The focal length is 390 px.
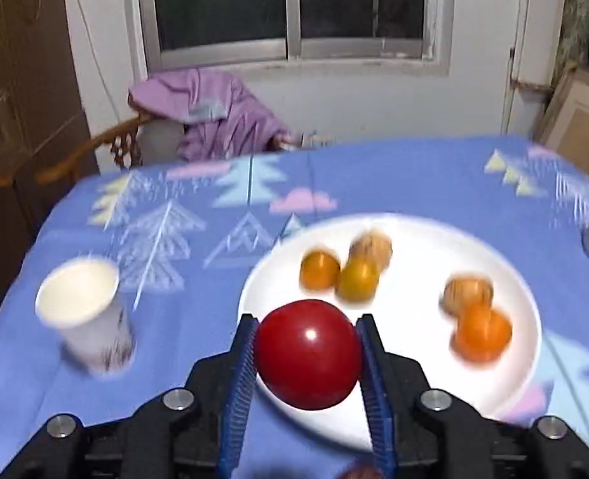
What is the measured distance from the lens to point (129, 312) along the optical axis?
1.188 feet

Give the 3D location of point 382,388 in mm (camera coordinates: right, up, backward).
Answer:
(21, -36, -88)

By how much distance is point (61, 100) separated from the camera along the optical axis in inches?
42.77

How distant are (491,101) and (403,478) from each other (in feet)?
5.450

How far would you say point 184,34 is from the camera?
1.305m

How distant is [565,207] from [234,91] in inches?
34.88

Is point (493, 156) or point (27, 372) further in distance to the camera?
point (493, 156)

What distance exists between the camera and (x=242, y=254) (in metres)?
0.430

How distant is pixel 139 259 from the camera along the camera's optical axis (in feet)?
1.404

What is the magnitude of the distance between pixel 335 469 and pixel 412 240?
248 millimetres

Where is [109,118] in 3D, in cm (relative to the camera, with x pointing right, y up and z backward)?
(-69.7, 44.8, -130.2)

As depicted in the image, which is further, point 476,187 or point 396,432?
point 476,187

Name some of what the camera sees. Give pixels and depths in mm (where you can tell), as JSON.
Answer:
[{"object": "white plate", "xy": [413, 307], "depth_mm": 345}, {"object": "red apple", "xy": [308, 355], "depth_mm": 102}, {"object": "purple garment", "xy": [209, 116], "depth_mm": 1041}, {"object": "white paper cup", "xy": [86, 313]}]

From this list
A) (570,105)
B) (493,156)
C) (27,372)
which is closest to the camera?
(27,372)

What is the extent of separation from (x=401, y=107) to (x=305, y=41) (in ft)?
1.459

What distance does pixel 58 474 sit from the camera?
0.175 feet

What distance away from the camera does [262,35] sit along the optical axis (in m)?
1.335

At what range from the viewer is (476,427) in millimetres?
67
